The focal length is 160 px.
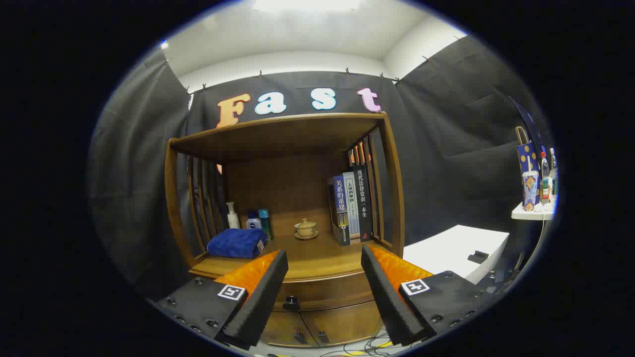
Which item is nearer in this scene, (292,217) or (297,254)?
(297,254)

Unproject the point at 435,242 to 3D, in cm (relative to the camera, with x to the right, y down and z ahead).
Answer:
(54.3, 31.7, 59.5)

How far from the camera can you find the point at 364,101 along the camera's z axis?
1296 millimetres

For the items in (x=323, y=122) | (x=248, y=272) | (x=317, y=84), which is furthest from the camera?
(x=317, y=84)

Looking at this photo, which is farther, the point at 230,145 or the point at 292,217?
the point at 292,217

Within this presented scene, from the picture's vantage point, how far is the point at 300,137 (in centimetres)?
46.8

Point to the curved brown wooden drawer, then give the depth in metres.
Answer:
(322, 292), 0.303 metres

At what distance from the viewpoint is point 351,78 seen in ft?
4.332

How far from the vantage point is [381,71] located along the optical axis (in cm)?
140.2

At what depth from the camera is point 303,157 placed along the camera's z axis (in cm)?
71.0

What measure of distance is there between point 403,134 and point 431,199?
2.186 ft

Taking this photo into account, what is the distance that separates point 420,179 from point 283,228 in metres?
1.137

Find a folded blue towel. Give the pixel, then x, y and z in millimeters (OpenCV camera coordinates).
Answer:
(237, 243), at (-264, 209, 425)

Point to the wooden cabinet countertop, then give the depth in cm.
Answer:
[318, 260], 40.3 cm

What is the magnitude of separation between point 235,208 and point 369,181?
0.576 meters

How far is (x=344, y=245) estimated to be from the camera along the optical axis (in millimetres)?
489

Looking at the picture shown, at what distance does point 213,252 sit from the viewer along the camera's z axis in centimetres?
38.9

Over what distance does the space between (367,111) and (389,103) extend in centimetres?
26.2

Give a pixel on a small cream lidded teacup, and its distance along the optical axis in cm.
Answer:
(306, 228), 58.5 cm

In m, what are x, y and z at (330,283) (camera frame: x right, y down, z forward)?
(0.018, 0.256, 0.305)

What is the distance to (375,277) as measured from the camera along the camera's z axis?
9.2 centimetres
